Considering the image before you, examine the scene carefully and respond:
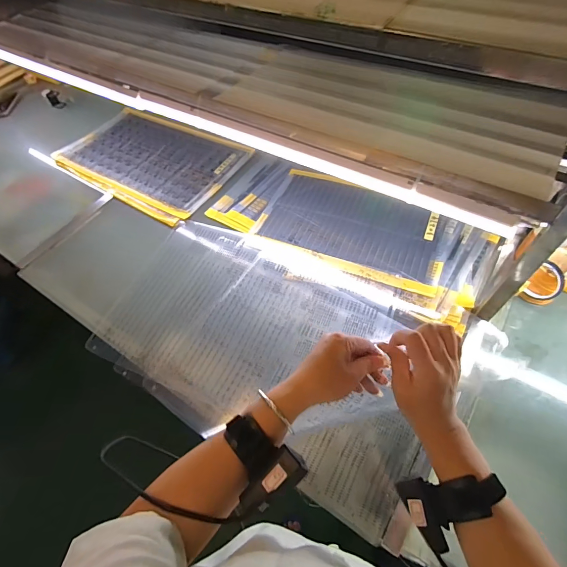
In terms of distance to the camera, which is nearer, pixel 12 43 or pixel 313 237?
pixel 313 237

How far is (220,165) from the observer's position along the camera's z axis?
1.116 metres

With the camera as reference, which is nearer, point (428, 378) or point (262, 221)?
point (428, 378)

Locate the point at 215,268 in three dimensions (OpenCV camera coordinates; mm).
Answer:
(-178, -40, 878)

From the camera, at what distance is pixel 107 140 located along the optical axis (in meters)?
1.253

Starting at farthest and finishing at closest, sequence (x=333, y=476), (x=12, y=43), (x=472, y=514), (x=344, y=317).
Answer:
1. (x=12, y=43)
2. (x=344, y=317)
3. (x=333, y=476)
4. (x=472, y=514)

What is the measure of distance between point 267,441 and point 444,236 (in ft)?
2.406

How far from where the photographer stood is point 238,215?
97.9cm

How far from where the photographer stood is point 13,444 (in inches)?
56.25

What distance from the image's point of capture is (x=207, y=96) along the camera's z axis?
760 millimetres

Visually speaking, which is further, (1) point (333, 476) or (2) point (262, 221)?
(2) point (262, 221)

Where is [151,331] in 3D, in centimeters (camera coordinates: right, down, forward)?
(-30.7, 11.2, 78.4)

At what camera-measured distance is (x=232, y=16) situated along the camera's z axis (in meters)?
0.565

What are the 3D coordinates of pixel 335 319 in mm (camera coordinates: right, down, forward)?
(120, 82, 778)

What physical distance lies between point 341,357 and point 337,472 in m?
0.332

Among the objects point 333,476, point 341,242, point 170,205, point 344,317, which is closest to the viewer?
point 333,476

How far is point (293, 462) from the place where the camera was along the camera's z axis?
33.9 centimetres

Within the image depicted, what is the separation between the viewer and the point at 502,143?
2.023ft

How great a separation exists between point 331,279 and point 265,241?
0.705 ft

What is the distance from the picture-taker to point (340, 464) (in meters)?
0.618

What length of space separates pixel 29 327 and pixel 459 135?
1801mm

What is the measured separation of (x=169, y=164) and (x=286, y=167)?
397 mm

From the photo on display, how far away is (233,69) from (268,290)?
563mm
